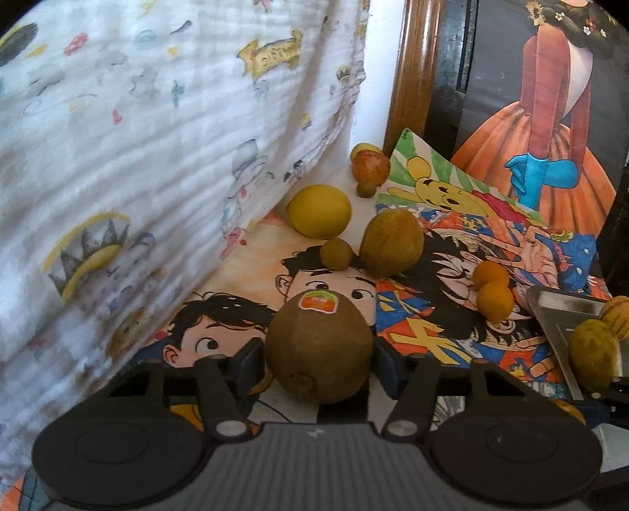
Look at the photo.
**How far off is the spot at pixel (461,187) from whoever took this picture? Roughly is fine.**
51 cm.

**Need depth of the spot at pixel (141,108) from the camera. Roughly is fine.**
7 cm.

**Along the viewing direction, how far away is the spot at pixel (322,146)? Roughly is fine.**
29 cm.

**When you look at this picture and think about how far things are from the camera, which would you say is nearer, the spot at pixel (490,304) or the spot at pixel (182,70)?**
The spot at pixel (182,70).

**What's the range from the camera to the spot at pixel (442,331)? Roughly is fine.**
20 cm.

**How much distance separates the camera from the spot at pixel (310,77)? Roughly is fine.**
23 cm.

